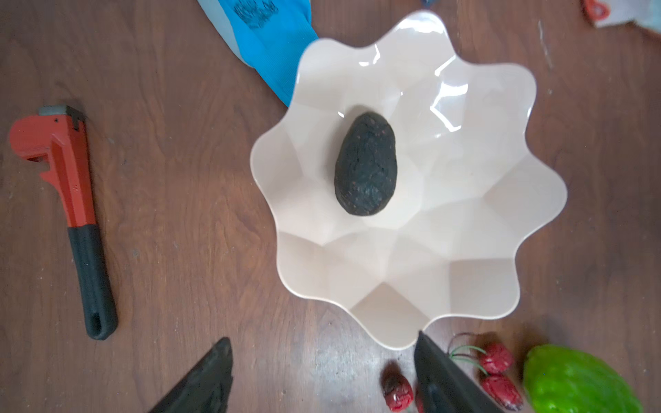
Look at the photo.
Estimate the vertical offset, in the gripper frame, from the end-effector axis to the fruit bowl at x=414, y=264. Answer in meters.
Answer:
down by 0.055
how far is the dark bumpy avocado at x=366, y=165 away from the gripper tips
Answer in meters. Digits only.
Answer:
0.138
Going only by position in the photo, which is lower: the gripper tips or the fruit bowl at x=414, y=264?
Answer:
the gripper tips
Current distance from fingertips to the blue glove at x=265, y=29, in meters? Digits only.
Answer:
0.283
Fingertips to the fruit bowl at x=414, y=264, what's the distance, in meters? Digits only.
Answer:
0.159
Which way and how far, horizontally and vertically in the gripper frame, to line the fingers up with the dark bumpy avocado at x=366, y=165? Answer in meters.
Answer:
right by 0.037 / up by 0.034
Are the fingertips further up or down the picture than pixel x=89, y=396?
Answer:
up
